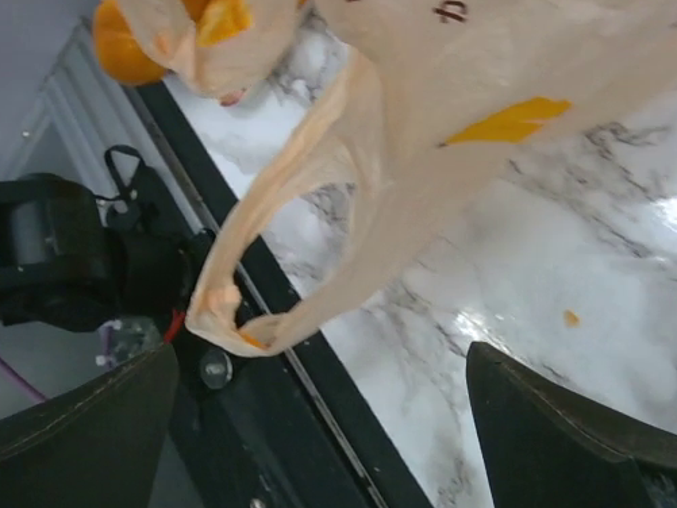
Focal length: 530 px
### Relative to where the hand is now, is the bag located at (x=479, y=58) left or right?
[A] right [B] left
A

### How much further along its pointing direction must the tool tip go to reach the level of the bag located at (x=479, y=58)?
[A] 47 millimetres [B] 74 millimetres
B

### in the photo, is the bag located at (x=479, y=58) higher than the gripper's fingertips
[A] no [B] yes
B

